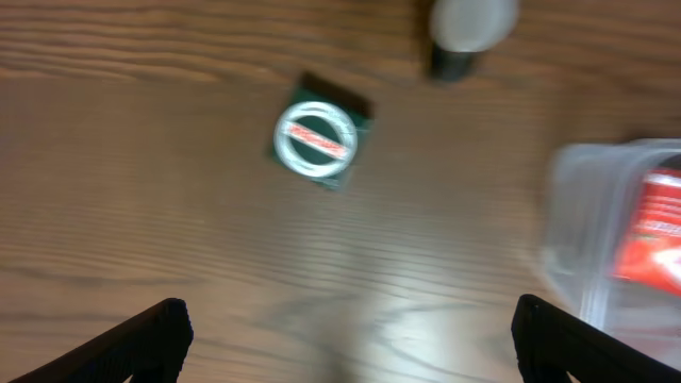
| the green Zam-Buk box near (325, 120) ahead of fingertips along the gripper's pointing direction | 180 millimeters |
| TCP correction for the green Zam-Buk box near (325, 120) | left by 13 millimeters; up by 8 millimeters |
